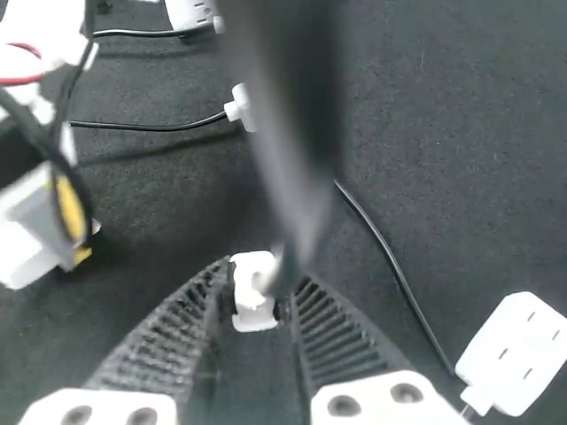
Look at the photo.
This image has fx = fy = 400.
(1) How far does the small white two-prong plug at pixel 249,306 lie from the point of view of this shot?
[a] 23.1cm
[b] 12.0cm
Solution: [b]
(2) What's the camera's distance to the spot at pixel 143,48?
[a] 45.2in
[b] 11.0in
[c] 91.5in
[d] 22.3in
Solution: [b]
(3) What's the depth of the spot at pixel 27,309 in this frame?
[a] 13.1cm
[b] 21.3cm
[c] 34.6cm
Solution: [b]
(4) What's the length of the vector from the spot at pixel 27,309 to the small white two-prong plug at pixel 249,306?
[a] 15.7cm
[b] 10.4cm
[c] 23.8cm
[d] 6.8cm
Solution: [a]
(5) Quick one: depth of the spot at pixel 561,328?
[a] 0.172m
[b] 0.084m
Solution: [a]
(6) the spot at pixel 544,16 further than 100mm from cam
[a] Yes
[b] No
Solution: [a]
